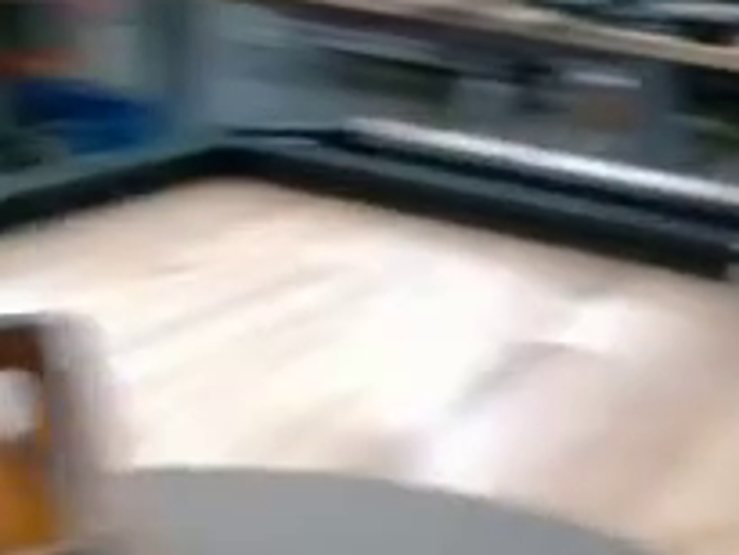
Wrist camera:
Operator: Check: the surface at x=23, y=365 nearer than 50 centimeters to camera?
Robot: yes
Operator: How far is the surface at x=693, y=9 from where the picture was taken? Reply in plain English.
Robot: The depth is 200.1 centimeters.
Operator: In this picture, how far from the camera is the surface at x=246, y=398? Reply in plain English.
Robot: It's about 41.3 centimeters away.
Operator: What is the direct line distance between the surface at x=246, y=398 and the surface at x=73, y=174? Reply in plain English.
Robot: Looks like 23.5 centimeters.
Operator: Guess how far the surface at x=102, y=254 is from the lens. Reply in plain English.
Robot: It's about 55.2 centimeters away.
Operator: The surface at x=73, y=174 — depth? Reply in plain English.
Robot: I'd say 61.1 centimeters.
